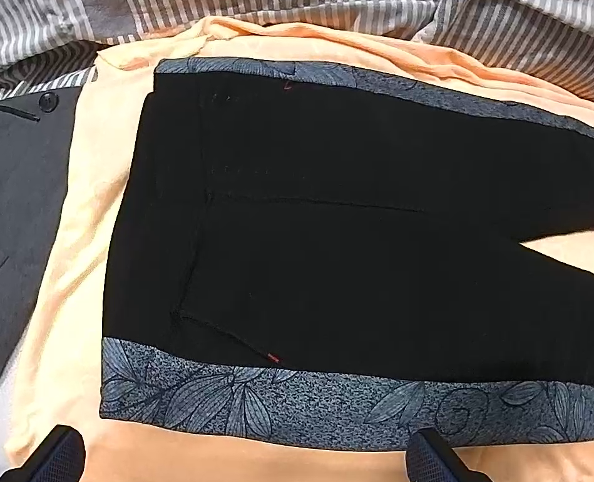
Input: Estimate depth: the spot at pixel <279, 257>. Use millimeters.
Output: about 288 millimeters
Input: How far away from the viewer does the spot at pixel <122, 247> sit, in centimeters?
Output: about 27.9 centimeters
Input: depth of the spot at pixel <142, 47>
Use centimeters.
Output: about 38.1 centimeters
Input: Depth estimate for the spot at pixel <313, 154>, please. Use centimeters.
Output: about 33.0 centimeters
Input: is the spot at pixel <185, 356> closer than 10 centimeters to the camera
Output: no
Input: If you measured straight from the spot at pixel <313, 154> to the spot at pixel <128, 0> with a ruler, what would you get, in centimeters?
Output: about 28.3 centimeters
